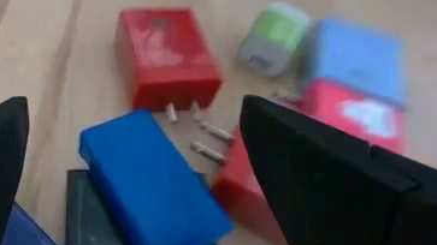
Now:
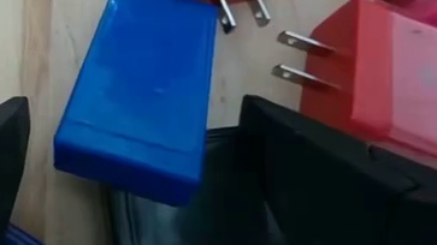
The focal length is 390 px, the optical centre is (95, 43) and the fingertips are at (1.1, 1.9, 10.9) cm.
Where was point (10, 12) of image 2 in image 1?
[34, 95]
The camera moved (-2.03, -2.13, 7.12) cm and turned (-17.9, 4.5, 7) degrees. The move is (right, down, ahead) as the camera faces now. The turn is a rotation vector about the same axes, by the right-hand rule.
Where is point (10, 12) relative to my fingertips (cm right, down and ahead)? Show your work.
Match in image 1: (34, 95)
Lens distortion: small
With the camera's turn undone = (34, 95) rotated by (17.9, -4.5, -7) degrees = (1, -19)
Parallax in y = -19 − 12 = -31 px
Pixels from centre = -19 − 43 = -62 px
Depth = (focal length × move down − pixels from centre × move ahead) / parallax = (390 × (-2.13) − (-62) × 7.12) / (-31) = (-830.7 − (-441.44)) / (-31) = -389.26 / (-31) = 12.6 cm
Right of the camera = (x − centre x) × depth / focal length = (10 − 95) × 12.6 / 390 = -2.7 cm
Down from the camera = (y − centre y) × depth / focal length = (12 − 43) × 12.6 / 390 = -1.0 cm
From the fingertips = (right, down, depth) − fingertips = (-2.7, -1.0, 12.6) − (1.1, 1.9, 10.9) = (-3.8, -2.9, 1.7) cm
Between the fingers? no
